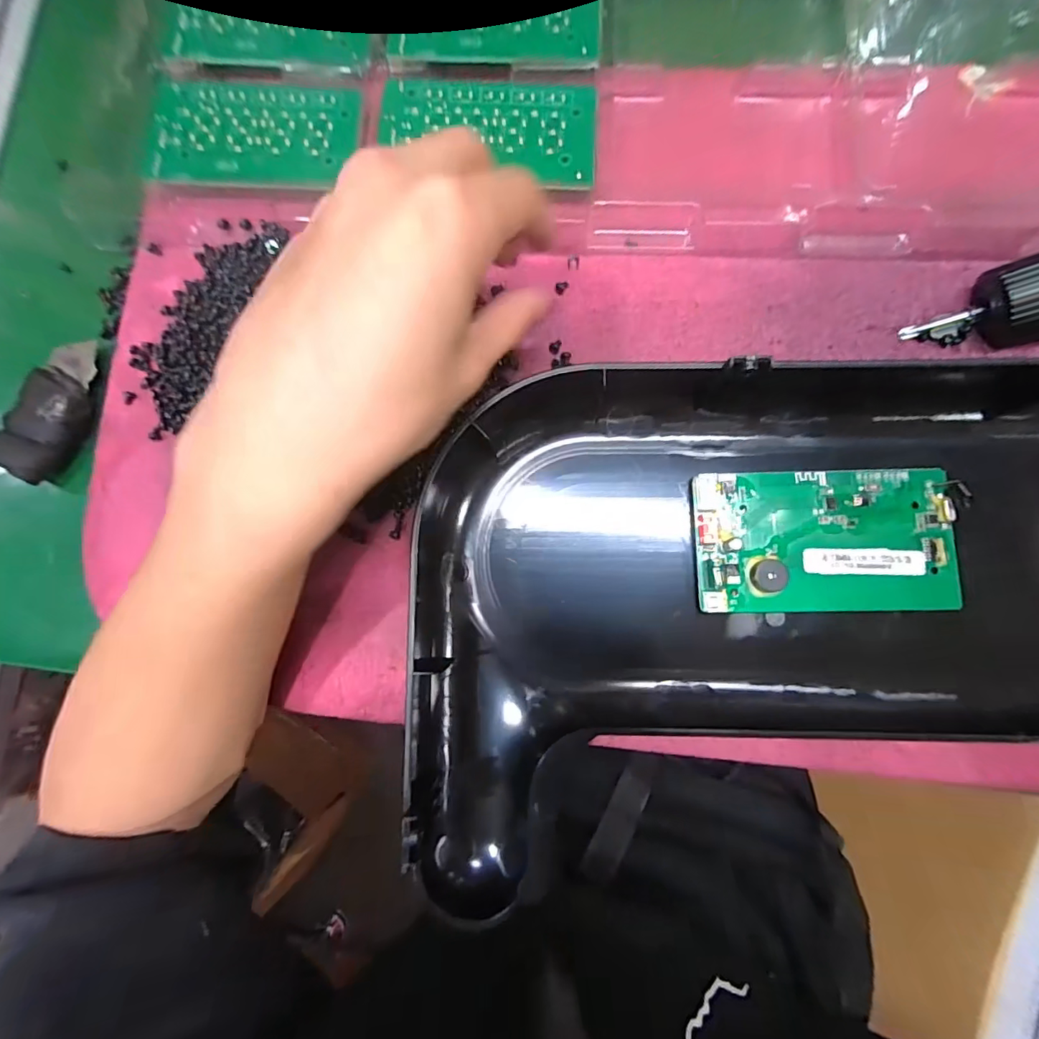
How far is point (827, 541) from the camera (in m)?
0.214
